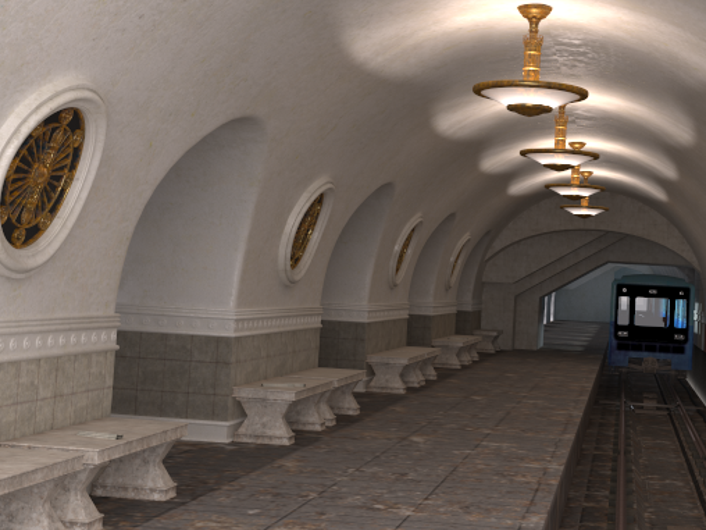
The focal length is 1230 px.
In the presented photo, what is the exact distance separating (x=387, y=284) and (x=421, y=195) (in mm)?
1494

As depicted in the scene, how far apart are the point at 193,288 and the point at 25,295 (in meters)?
4.12

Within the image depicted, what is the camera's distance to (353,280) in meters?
17.6

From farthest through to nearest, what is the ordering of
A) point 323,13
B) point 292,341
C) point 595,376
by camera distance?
point 595,376 > point 292,341 > point 323,13

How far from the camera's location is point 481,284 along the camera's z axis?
1212 inches

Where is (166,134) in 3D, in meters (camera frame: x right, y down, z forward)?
(-1.32, -0.93, 8.89)

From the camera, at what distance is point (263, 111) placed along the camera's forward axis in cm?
1029

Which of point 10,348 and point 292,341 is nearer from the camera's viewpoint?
point 10,348

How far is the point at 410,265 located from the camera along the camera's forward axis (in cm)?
2040

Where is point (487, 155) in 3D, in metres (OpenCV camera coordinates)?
(2.09, -1.72, 19.14)

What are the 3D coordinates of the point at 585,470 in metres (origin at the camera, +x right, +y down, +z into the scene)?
(3.39, 3.00, 17.86)

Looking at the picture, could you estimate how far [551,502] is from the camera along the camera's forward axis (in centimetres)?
913

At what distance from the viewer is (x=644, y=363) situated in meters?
31.3

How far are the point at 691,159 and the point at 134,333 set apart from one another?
27.5 feet

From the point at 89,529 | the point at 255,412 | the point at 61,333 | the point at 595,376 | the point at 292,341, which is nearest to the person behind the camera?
the point at 89,529

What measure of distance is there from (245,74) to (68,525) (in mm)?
3587

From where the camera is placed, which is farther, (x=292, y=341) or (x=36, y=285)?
(x=292, y=341)

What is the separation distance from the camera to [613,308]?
1244 inches

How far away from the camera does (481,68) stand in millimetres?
13043

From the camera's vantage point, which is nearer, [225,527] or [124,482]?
[225,527]

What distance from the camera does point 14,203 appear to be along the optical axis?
7.32 metres

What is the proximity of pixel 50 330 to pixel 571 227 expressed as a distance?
2250cm

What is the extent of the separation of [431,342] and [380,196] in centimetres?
715
